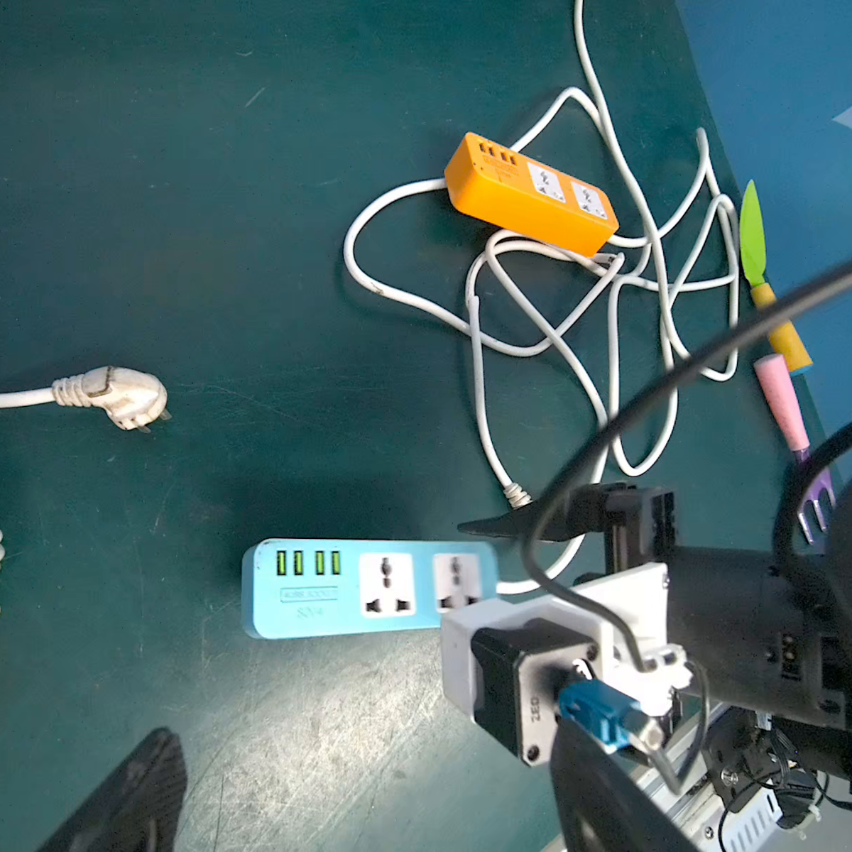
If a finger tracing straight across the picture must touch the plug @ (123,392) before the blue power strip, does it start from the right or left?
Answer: Left.
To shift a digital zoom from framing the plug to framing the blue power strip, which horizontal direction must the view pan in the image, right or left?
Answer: Right.
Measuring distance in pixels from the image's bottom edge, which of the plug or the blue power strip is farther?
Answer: The plug.
